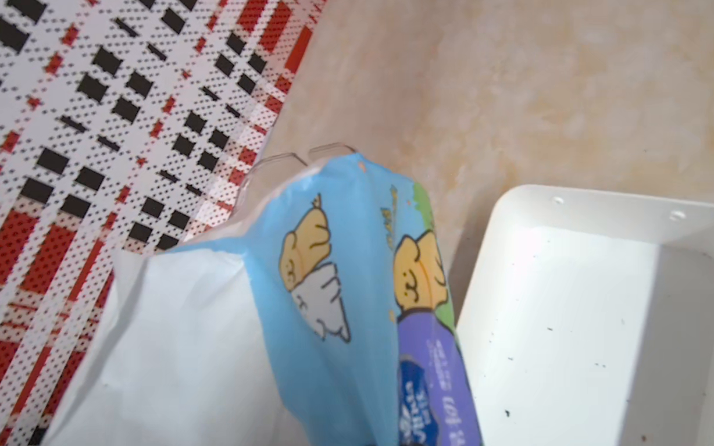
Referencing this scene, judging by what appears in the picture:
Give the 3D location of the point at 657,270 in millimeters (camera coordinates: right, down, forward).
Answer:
(189, 28, 228)

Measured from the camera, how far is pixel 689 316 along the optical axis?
21.0 centimetres

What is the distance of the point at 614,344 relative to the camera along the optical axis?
0.740ft

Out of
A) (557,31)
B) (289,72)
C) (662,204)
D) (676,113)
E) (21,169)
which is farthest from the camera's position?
(289,72)

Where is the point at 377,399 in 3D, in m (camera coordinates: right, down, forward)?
(0.005, 0.037, 0.086)

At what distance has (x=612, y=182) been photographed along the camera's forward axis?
0.863ft

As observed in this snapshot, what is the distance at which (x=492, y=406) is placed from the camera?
0.252 metres

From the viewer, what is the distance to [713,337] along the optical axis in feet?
0.656

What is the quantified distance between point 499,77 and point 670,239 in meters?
0.195

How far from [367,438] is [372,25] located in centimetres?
48.7

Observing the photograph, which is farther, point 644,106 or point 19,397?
point 19,397

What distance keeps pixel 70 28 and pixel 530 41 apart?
17.26 inches

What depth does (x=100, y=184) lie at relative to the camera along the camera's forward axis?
0.456 metres

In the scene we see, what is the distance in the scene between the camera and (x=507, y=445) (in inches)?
9.37

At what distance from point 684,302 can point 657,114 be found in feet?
0.417

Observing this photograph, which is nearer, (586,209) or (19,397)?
(586,209)

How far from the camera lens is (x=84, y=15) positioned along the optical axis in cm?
42.4
